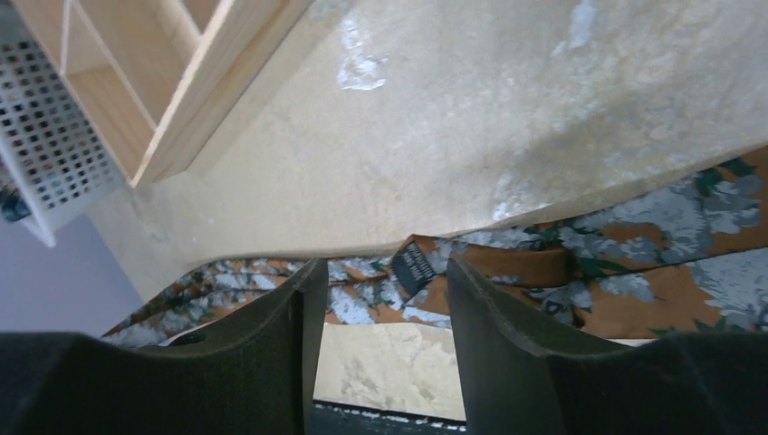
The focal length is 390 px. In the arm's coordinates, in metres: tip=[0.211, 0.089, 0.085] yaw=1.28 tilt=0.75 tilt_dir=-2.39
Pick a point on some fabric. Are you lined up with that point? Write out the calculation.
Fabric: at (644, 269)
Spot straight below the gripper: (480, 195)
Gap right in the image ≈ 0.078 m
Gap up in the image ≈ -0.008 m
Image right, in the arm's axes = (cos(yaw), sin(yaw)) = (cos(1.28), sin(1.28)) = (0.287, 0.958)
Image up, in the arm's axes = (-sin(yaw), cos(yaw)) = (-0.958, 0.287)
Move = gap right * image right + gap up * image up = 0.078 * (0.287, 0.958) + (-0.008) * (-0.958, 0.287) = (0.030, 0.072) m
Target = tip + move = (0.211, 0.089) + (0.030, 0.072) = (0.241, 0.161) m
Distance to move = sqrt(0.030^2 + 0.072^2) = 0.078 m
Lined up (within 0.02 m)? 0.078 >= 0.02, so no
